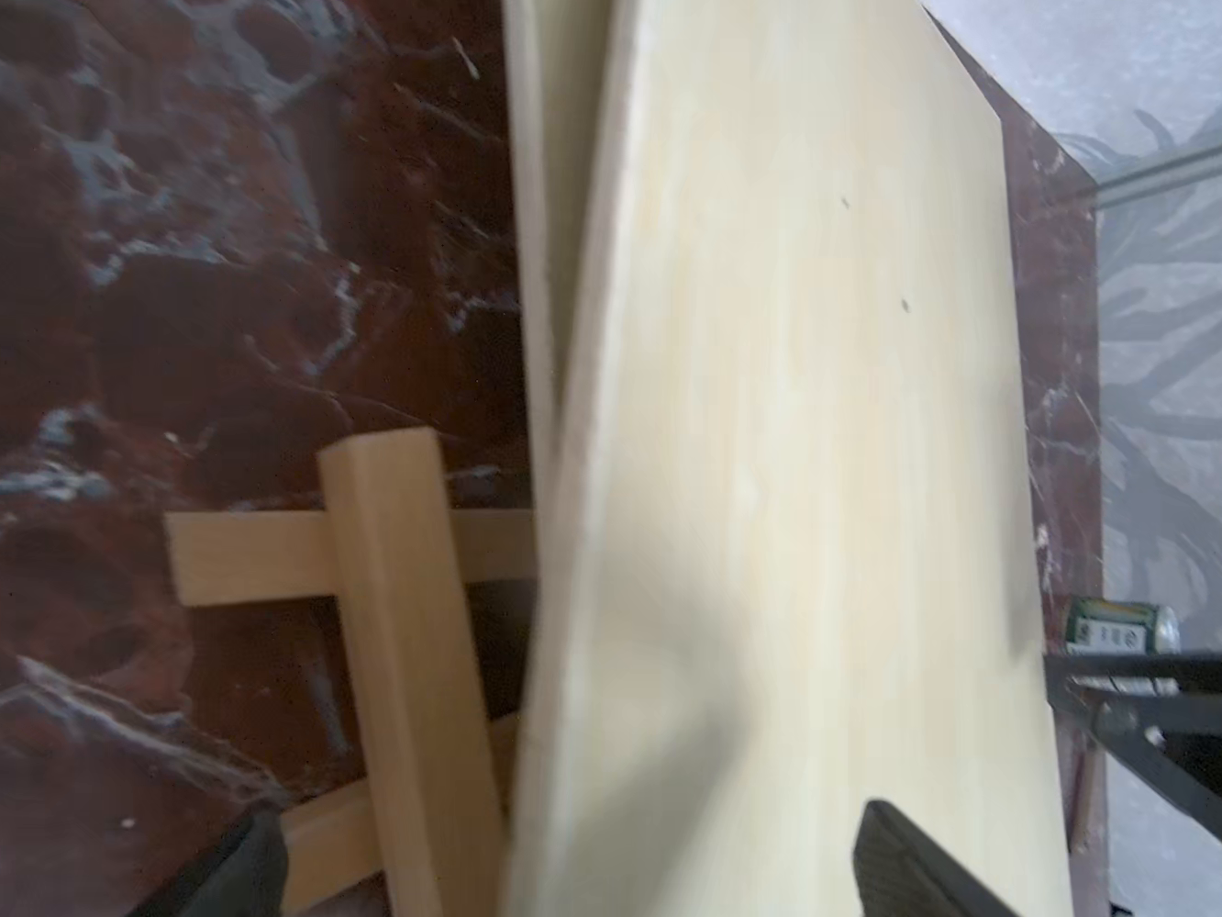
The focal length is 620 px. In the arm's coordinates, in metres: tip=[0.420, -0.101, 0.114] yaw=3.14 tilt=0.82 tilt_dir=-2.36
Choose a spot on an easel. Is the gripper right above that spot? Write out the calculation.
Easel: at (402, 700)
Where the gripper would land: (429, 740)
Offset right in the picture ≈ -0.006 m
Offset up in the picture ≈ 0.009 m
Picture right, in the arm's axes = (cos(yaw), sin(yaw)) = (cos(3.14), sin(3.14)) = (-1.000, 0.002)
Picture up, in the arm's axes = (-sin(yaw), cos(yaw)) = (-0.002, -1.000)
Move = offset right × picture right + offset up × picture up = -0.006 × (-1.000, 0.002) + 0.009 × (-0.002, -1.000) = (0.006, -0.009) m
Goal = tip + move = (0.420, -0.101) + (0.006, -0.009) = (0.426, -0.110) m
Length of the move = √(0.006² + (-0.009)²) = 0.011 m
Lined up (within 0.02 m)? 0.011 < 0.02, so yes
